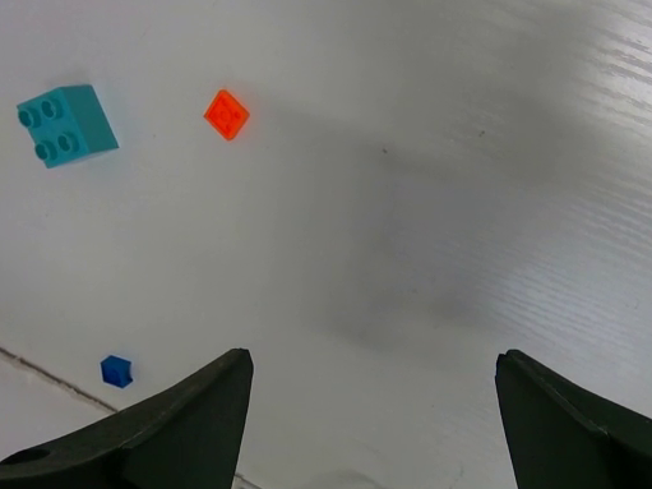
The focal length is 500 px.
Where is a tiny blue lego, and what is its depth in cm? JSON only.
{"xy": [64, 120], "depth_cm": 23.4}
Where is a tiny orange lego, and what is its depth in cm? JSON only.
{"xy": [226, 114], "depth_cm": 22.7}
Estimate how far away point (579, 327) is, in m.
0.219
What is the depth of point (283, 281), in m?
0.255
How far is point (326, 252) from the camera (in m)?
0.241
